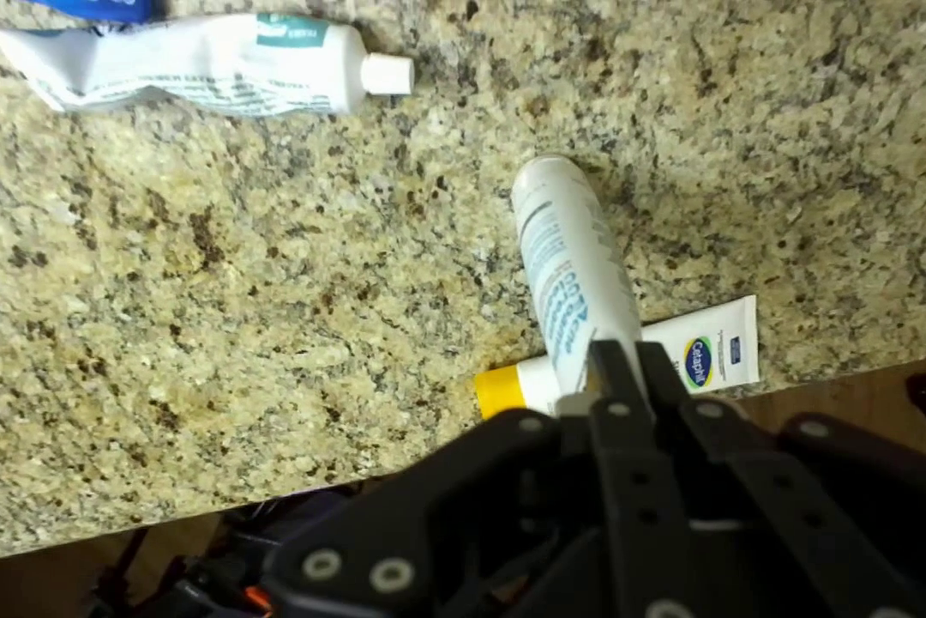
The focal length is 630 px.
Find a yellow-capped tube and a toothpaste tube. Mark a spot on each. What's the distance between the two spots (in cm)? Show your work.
Yellow-capped tube: pixel (717, 344), depth ≈ 35.2 cm
Toothpaste tube: pixel (220, 64), depth ≈ 25.1 cm
Gap across the image ≈ 25.8 cm
Depth gap = 35.2 - 25.1 = 10.1 cm
Straight-line distance = √(gap across the image² + depth gap²) = √(25.8² + 10.1²) = 27.7 cm
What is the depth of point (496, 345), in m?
0.360
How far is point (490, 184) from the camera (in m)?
0.311
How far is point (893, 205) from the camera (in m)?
0.322
